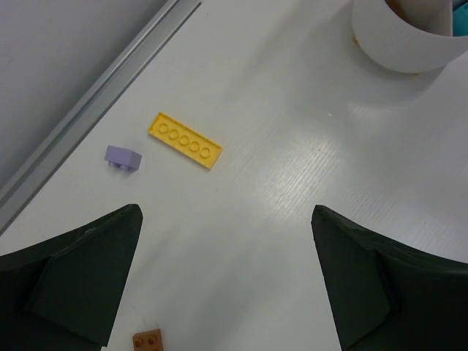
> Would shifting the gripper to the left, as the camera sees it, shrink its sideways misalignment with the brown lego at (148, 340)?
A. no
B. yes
B
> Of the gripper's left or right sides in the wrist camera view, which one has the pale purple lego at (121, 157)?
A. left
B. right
A
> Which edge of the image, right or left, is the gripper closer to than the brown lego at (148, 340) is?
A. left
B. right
B
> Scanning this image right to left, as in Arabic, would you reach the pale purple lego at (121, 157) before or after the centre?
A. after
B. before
A
